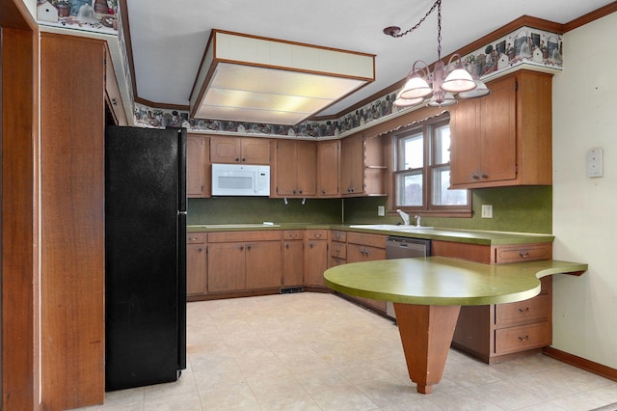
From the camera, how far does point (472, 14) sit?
2648 millimetres

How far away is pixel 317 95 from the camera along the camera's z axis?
3.66 meters

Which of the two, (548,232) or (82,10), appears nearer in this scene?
(82,10)

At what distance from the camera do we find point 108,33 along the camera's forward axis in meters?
2.22

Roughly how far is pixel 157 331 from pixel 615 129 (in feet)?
10.4

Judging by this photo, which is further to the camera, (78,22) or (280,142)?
(280,142)

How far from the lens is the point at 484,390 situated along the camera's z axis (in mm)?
2355

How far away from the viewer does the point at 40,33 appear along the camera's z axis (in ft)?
7.04

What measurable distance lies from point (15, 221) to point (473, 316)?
2873 millimetres

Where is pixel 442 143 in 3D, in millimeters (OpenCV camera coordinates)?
(1371, -639, 4059)

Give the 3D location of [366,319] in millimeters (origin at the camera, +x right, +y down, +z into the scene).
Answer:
(564, 1105, 3824)

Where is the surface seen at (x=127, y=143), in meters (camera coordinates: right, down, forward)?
(-1.10, -0.38, 2.41)

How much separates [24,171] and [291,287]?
3482 mm

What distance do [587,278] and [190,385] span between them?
2.73 meters

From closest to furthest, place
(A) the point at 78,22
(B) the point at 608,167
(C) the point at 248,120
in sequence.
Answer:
(A) the point at 78,22 < (B) the point at 608,167 < (C) the point at 248,120

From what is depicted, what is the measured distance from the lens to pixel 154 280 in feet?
8.14

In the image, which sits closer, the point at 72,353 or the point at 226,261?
the point at 72,353

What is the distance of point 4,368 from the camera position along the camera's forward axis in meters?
1.96

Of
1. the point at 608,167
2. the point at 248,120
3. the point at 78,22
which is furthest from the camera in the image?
the point at 248,120

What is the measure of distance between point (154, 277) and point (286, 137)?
3.24 metres

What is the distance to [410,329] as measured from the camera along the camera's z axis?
219cm

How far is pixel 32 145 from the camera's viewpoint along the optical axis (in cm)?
202

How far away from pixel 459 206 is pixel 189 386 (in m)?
2.77
